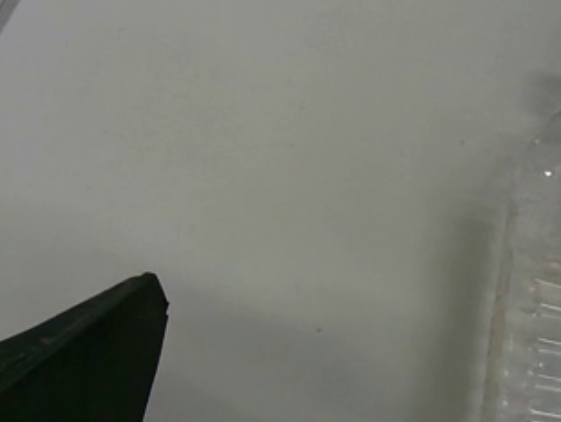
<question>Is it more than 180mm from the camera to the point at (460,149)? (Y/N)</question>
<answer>Y</answer>
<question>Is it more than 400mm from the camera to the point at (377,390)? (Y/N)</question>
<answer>N</answer>
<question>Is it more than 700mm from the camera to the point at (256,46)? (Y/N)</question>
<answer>N</answer>
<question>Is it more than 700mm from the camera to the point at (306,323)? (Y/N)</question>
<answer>N</answer>
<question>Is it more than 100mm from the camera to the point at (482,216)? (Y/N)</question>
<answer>Y</answer>
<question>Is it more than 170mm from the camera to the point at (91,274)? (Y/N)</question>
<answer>Y</answer>
